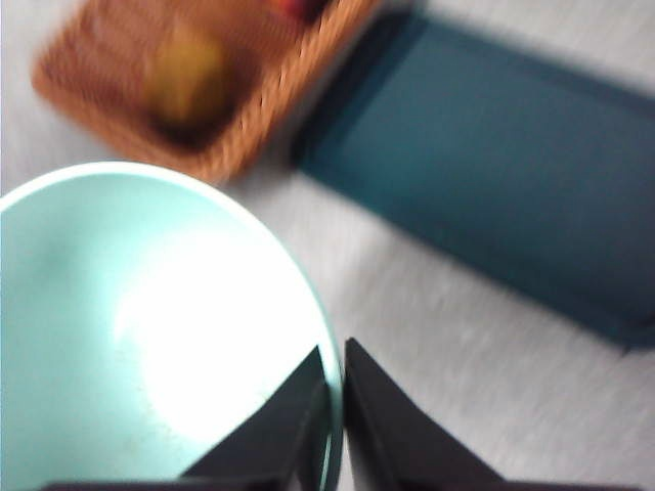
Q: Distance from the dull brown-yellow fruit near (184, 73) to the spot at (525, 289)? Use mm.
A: about 269mm
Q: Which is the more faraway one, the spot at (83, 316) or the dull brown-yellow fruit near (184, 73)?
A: the dull brown-yellow fruit near (184, 73)
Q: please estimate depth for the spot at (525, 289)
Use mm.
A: about 279mm
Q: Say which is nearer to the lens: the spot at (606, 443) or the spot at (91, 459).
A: the spot at (91, 459)
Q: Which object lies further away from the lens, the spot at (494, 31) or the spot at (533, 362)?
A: the spot at (494, 31)
